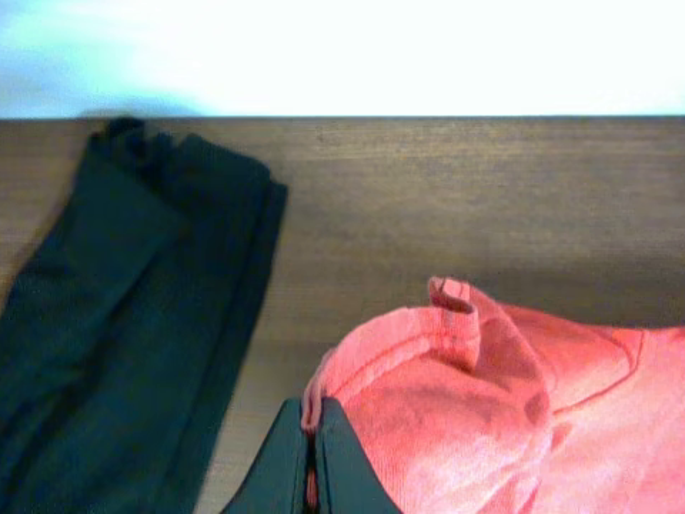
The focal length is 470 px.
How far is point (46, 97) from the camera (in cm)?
29.9
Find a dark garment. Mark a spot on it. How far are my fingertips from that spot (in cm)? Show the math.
Where the fingertips would meet: at (311, 422), depth: about 9.5 cm
Dark garment: at (76, 429), depth: about 26.5 cm
Ahead = object depth - fingertip depth = 26.5 - 9.5 = 17.0 cm
Right of the fingertips: about -13.8 cm
Down from the fingertips: about 6.5 cm
Distance = sqrt(ahead^2 + right^2 + down^2) = sqrt(17.0^2 + (-13.8)^2 + 6.5^2) = 22.8 cm
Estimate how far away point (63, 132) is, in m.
0.33
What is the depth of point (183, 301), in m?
0.28
